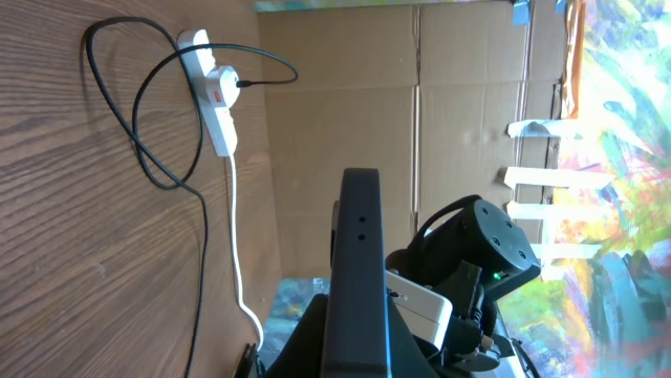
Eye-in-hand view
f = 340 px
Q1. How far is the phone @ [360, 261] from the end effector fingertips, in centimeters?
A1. 1.9cm.

